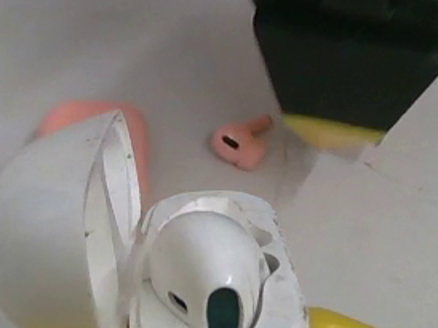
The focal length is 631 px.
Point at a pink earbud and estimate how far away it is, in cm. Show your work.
Position in the image: (242, 144)
Edge pixels: (239, 123), (250, 170)
Apparent size = √((250 - 239)² + (170 - 123)²) = 48 px
Real size ≈ 2.0 cm
Depth = focal length · real size / apparent size = 631 · 2.0 / 48 = 26.3 cm
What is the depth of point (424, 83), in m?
0.193
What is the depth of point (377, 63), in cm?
19.2
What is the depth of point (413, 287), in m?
0.225
